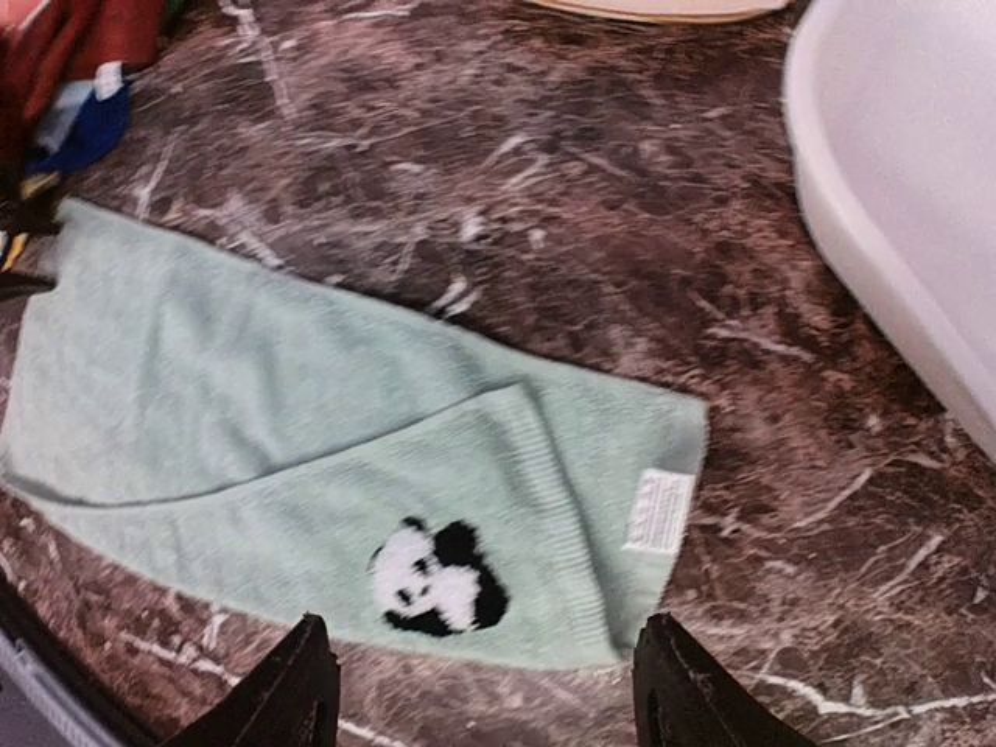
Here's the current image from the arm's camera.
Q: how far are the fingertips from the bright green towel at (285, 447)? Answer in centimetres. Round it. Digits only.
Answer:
19
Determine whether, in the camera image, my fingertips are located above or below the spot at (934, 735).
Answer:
above
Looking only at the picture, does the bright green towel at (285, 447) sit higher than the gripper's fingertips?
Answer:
yes
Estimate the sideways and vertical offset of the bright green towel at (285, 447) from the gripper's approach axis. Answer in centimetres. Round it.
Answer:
left by 10; down by 5
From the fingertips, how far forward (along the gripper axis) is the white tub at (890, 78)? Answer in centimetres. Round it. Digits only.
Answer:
16
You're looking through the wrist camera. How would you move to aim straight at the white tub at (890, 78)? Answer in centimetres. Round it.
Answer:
right by 20; up by 14
